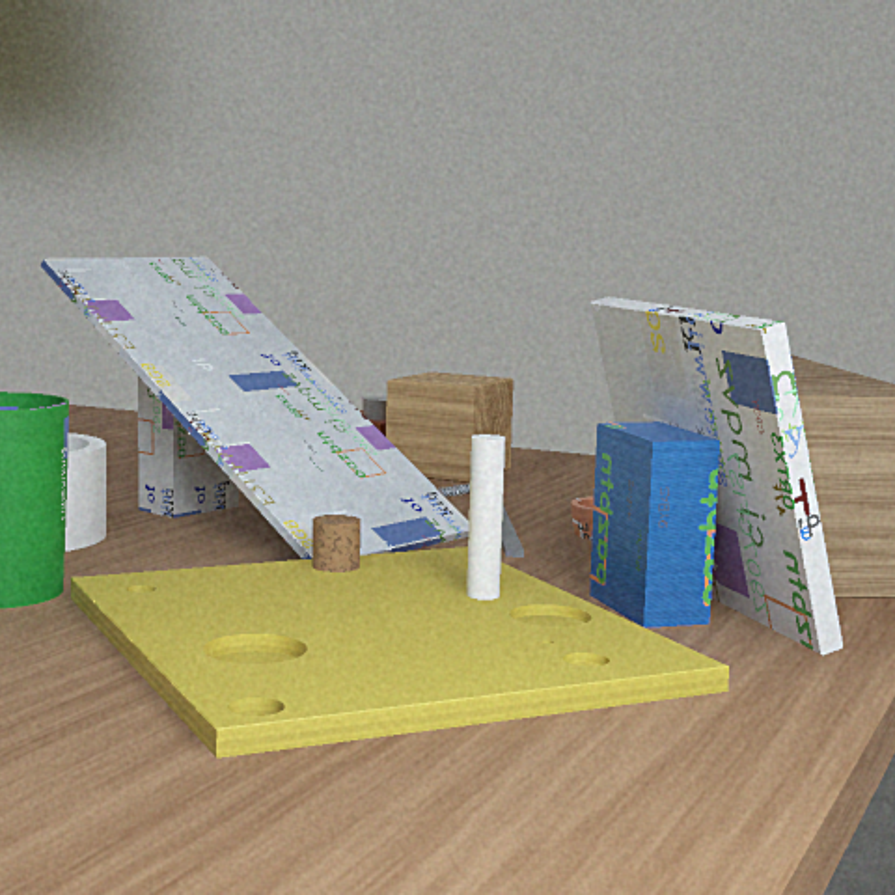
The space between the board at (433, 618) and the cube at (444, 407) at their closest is 8.8 inches.
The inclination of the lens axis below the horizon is 9°.
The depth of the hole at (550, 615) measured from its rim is 0.2 inches.
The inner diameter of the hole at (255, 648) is 1.5 inches.
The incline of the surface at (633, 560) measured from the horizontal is 90°.
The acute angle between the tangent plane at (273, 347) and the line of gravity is 58°.
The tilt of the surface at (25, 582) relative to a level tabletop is 87°.
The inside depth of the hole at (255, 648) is 0.3 inches.
